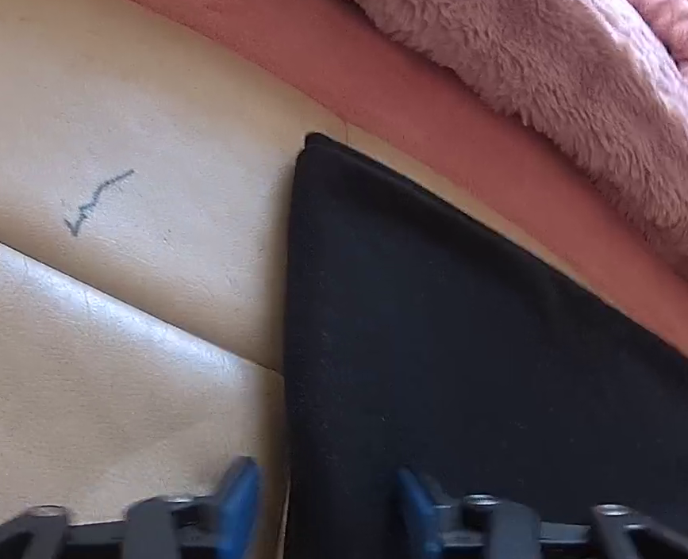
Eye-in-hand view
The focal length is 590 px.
Operator: Next, the distance between the spot at pixel (36, 463) and the spot at pixel (328, 301). (Unit: centimeters) Just the number.
Robot: 10.5
Operator: What's the camera's distance to the spot at pixel (328, 301)? (Unit: centimeters) Just the number.
Robot: 19.5
Operator: Which is closer: the spot at pixel (592, 174), the spot at pixel (305, 201)?
Robot: spot at pixel (305, 201)
Operator: I need to know which of the spot at pixel (318, 488) and the spot at pixel (390, 197) is farther from the camera.
Robot: spot at pixel (390, 197)
Operator: does the spot at pixel (253, 434) exceed 40 centimetres in distance from the camera
Answer yes or no.
Robot: no
Operator: Estimate the distance that separates the spot at pixel (592, 174) and the spot at pixel (318, 488). (Unit: centimeters) Just the number.
Robot: 33.2
Operator: I'd like to know the distance between the spot at pixel (390, 197) and the spot at pixel (253, 434). (Unit: centimeters) Just the number.
Robot: 11.4
